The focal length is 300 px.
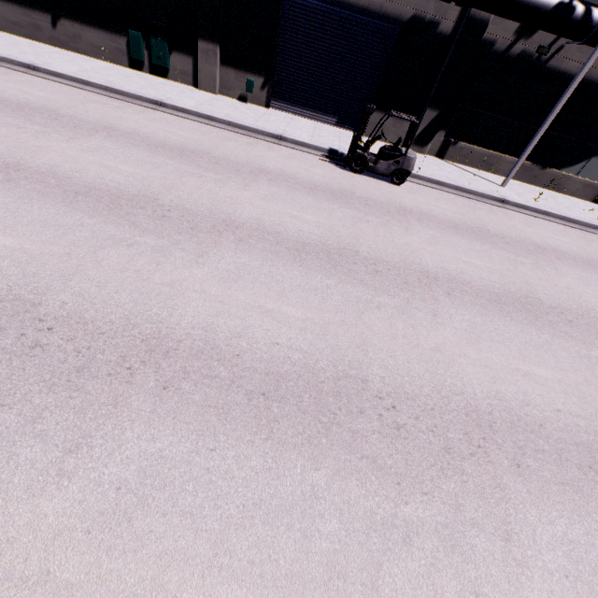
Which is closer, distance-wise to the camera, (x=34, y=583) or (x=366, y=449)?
(x=34, y=583)

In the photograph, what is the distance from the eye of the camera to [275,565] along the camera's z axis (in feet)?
9.46

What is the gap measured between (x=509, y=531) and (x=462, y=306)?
430cm

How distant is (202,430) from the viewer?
143 inches

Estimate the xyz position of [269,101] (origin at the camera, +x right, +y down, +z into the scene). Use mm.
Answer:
(-1470, -9873, 14938)

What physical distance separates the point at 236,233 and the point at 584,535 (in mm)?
7412

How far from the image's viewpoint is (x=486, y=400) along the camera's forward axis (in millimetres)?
4961

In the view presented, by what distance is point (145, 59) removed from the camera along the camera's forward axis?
14430mm

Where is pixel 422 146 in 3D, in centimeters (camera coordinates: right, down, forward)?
(635, -784, 1534)

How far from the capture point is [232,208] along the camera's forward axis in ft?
25.1

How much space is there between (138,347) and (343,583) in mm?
3659

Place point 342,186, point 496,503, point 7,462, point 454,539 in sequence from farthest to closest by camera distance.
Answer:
point 342,186 > point 496,503 > point 454,539 > point 7,462

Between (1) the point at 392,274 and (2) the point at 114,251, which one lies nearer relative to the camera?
(2) the point at 114,251

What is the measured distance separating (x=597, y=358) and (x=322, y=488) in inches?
276

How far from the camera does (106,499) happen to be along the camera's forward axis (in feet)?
9.70

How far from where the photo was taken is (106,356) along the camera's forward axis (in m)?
4.02

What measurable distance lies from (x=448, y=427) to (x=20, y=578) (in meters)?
4.94

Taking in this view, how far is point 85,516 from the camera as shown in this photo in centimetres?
283

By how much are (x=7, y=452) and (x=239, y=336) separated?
2820 mm

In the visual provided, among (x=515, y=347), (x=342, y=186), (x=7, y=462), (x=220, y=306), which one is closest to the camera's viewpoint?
(x=7, y=462)

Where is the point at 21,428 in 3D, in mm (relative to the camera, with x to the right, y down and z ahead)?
(-2986, 1395, 3223)

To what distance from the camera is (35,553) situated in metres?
2.59

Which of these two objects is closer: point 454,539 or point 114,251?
point 454,539
